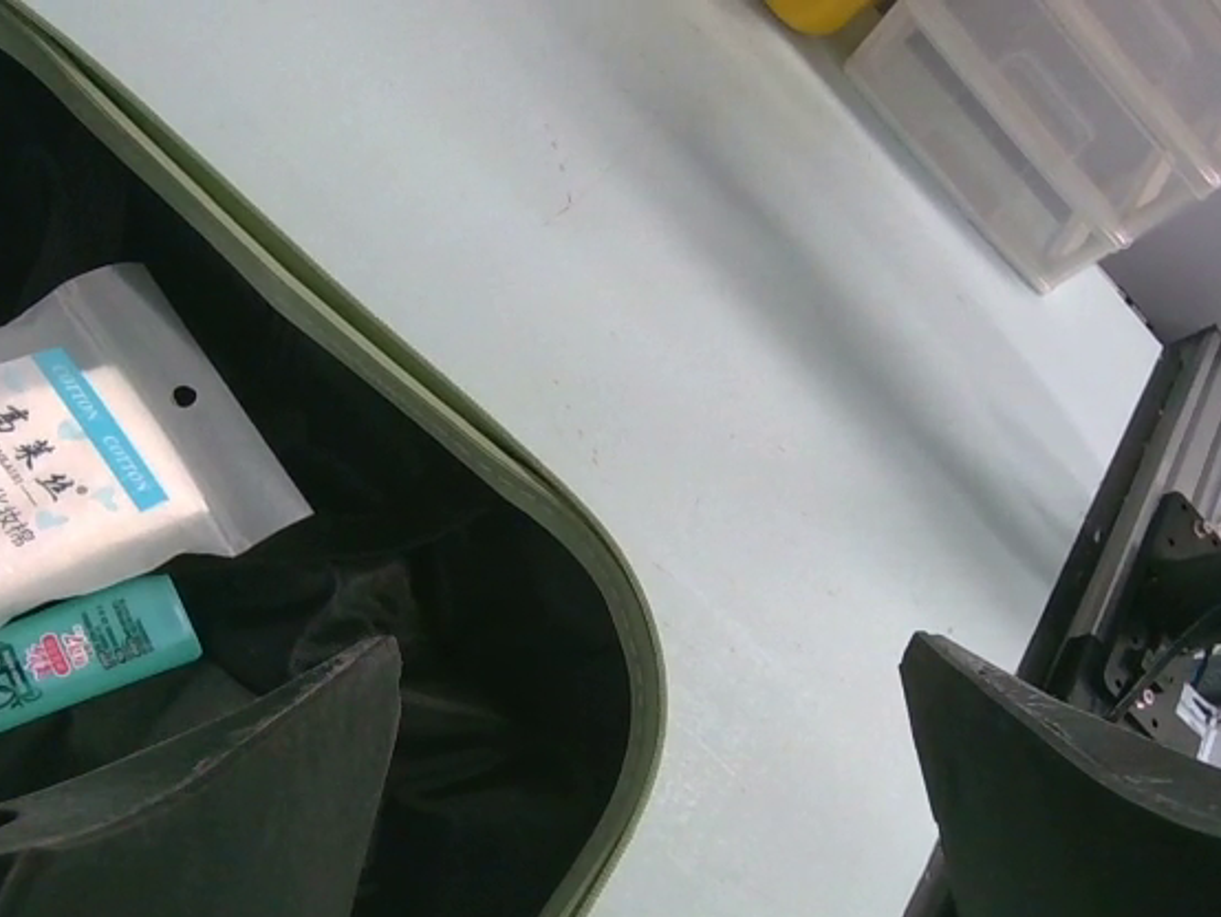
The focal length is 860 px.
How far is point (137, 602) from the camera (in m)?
0.304
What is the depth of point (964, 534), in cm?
55.7
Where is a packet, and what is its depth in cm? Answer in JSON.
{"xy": [84, 464], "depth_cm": 27.8}
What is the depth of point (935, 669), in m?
0.131
